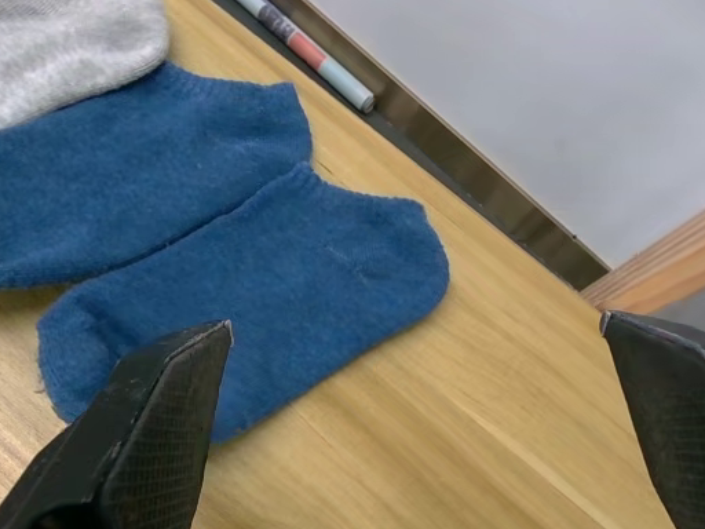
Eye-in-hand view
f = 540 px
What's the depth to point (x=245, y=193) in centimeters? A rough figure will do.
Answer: About 24 cm
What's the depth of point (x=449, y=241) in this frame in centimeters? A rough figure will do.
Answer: About 27 cm
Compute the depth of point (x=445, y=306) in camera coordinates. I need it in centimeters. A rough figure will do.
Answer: About 25 cm
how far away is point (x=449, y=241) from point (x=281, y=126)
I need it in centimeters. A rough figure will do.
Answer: About 10 cm
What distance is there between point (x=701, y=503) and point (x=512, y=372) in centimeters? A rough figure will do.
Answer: About 18 cm
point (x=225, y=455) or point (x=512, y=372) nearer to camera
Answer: Point (x=225, y=455)
